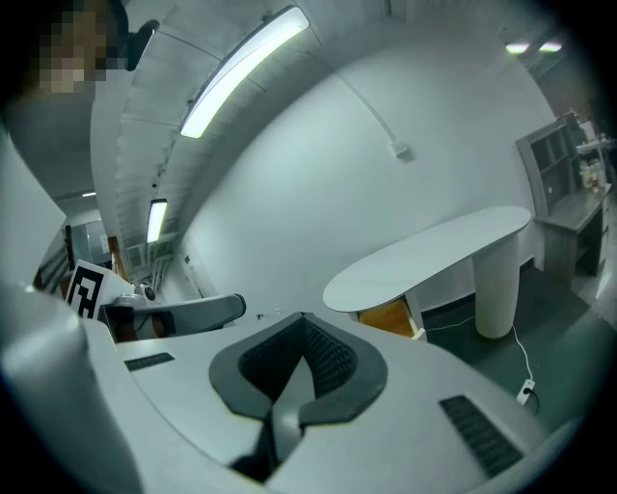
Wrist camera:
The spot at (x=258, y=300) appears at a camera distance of 1.787 metres.
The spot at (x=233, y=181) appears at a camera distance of 1.485 metres.
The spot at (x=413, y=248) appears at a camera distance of 0.741 metres.
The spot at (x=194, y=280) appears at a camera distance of 2.604 metres.
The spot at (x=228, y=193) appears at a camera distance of 1.552 metres.
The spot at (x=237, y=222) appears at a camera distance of 1.596 metres.
